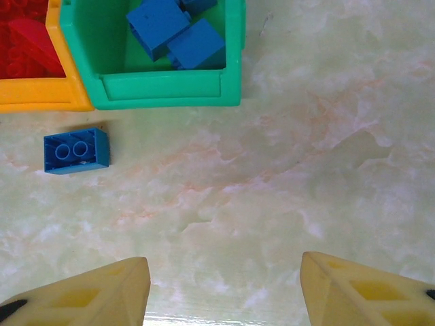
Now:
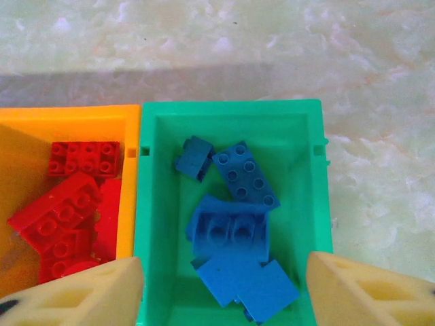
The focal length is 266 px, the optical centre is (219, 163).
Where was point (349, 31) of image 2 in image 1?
out of view
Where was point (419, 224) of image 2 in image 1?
[347, 11]
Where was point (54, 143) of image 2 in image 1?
out of view
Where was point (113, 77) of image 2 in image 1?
out of view
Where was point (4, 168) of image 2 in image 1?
out of view
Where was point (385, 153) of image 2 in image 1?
out of view
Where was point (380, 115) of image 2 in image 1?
out of view
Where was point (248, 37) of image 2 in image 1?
out of view
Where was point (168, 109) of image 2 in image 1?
out of view
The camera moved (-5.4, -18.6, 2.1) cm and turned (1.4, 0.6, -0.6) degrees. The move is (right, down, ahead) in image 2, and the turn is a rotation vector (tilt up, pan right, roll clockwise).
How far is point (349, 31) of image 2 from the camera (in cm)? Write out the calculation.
In image 1: out of view, so can't triangulate
Depth by eye ≈ 26.3 cm
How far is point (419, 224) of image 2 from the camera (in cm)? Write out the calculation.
In image 1: (347, 11)
Lens distortion: small
With the camera's turn undone = (347, 11) rotated by (-1.4, -0.6, 0.6) degrees = (343, 22)
Parallax in y = 22 - 224 = -202 px
Pixels from centre = 22 - 163 = -141 px
Depth = (focal length * move down - pixels from centre * move ahead) / parallax = (266 * (-18.6) - (-141) * 2.1) / (-202) = (-4947.6 - (-296.1)) / (-202) = -4651.5 / (-202) = 23.0 cm
